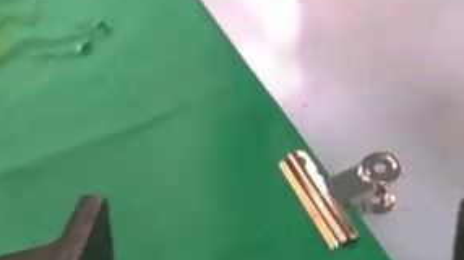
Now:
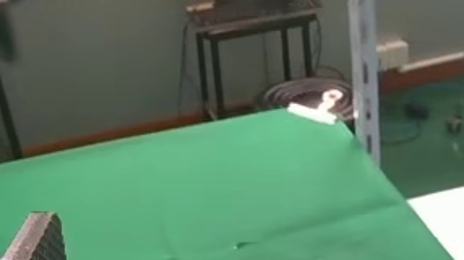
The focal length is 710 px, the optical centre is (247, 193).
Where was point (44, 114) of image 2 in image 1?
out of view
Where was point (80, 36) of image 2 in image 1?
out of view
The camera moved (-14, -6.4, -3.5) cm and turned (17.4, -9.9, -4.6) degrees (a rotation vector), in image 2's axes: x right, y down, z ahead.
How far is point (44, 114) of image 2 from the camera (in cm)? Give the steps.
Same point in image 1: out of view, so can't triangulate
Depth by eye ~ 249.3 cm
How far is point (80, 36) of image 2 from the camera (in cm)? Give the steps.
Same point in image 1: out of view, so can't triangulate
Depth by eye ~ 239.4 cm
